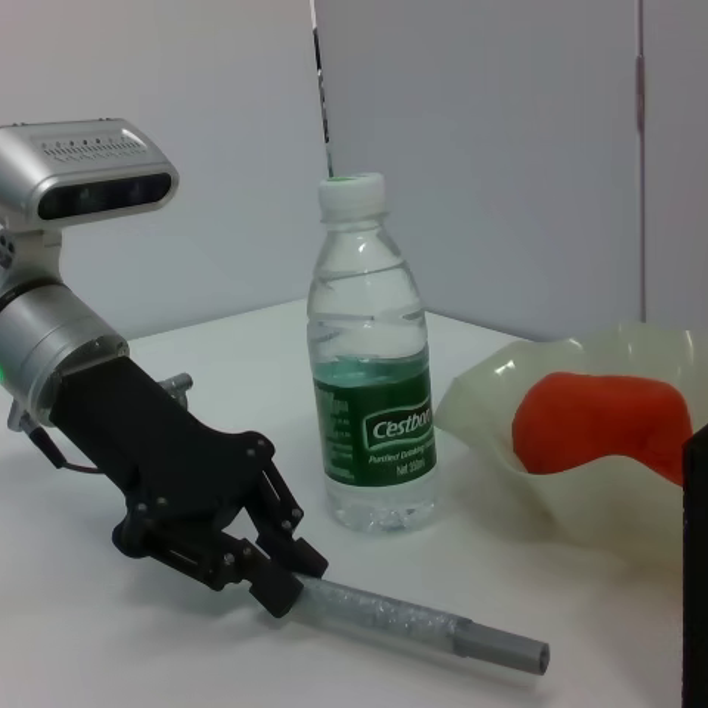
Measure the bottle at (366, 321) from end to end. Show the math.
Actual size ≈ 17.4 cm
Endpoints: (355, 176), (382, 529)
Size in pixels = sqrt((382 - 355)^2 + (529 - 176)^2) = 354 px
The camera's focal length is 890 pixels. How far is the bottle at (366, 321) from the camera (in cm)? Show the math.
Depth = focal length * actual size / size in pixels = 890 * 17.4 / 354 = 43.7 cm
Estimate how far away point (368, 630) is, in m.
0.372
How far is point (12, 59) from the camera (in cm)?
80.6
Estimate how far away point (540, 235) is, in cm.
70.0
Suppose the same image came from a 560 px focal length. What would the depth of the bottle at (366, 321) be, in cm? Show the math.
Depth = focal length * actual size / size in pixels = 560 * 17.4 / 354 = 27.5 cm
